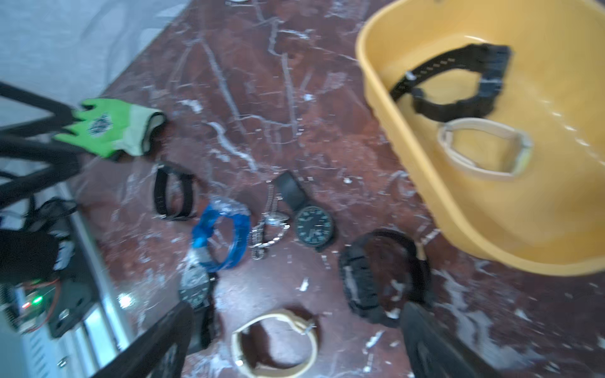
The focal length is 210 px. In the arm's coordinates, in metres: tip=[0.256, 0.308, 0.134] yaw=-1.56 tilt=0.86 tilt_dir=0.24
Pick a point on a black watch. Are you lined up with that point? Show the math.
Black watch: at (314, 221)
Where the gripper would land if it went straight down: (330, 293)
Gap right in the image ≈ -0.012 m
Gap up in the image ≈ 0.065 m
Image right, in the arm's axes = (cos(yaw), sin(yaw)) = (cos(-1.56), sin(-1.56)) = (0.011, -1.000)
Image up, in the arm's axes = (-sin(yaw), cos(yaw)) = (1.000, 0.011)
Move = gap right × image right + gap up × image up = -0.012 × (0.011, -1.000) + 0.065 × (1.000, 0.011) = (0.065, 0.013) m
Goal = tip + move = (0.256, 0.308) + (0.065, 0.013) = (0.321, 0.321) m
Distance to move = √(0.065² + 0.013²) = 0.066 m
Lined up (within 0.02 m)? 0.066 ≥ 0.02, so no
